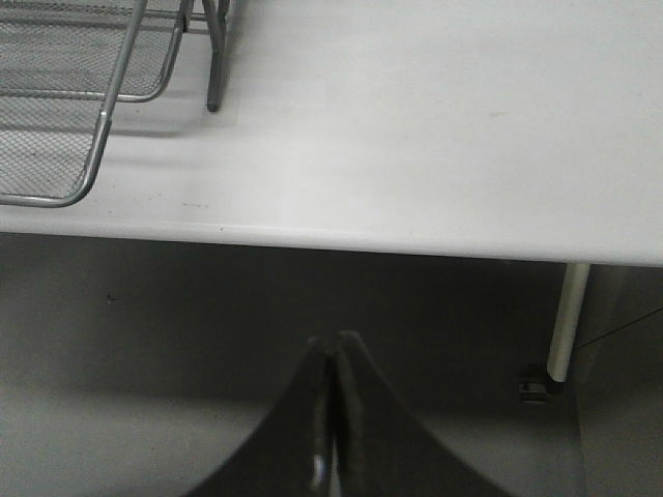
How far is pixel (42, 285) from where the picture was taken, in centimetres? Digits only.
115.3
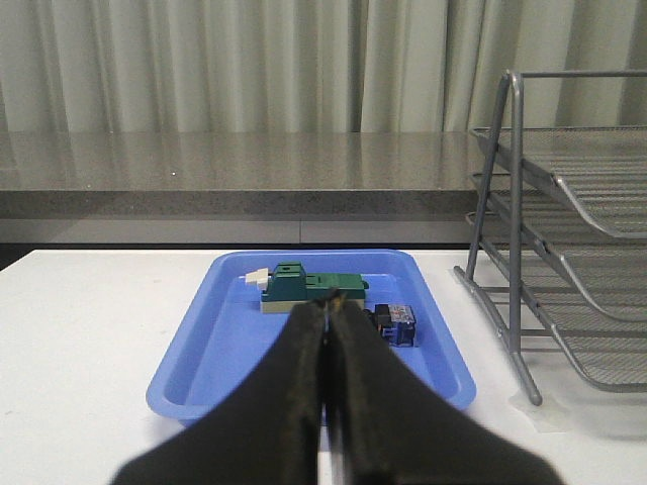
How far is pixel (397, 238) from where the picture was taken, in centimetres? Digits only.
76.1
